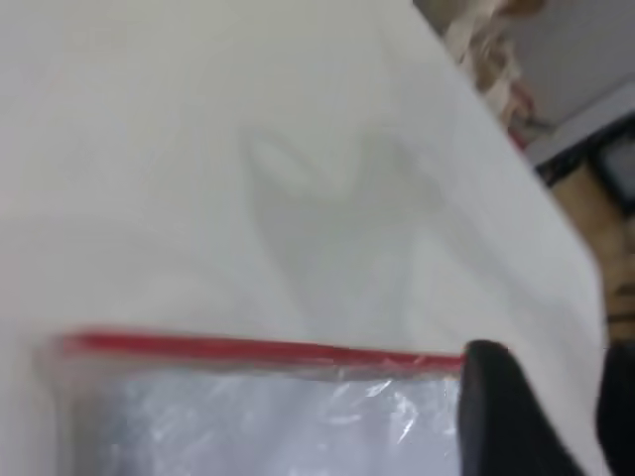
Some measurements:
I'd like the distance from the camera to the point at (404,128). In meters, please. Depth: 0.472 meters.
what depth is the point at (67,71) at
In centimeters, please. Roughly 23.3 centimeters.
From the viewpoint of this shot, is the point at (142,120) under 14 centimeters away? no
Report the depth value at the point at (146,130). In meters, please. The depth is 0.251 meters.
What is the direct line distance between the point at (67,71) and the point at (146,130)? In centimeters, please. roughly 3.5 centimeters
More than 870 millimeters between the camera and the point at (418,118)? no
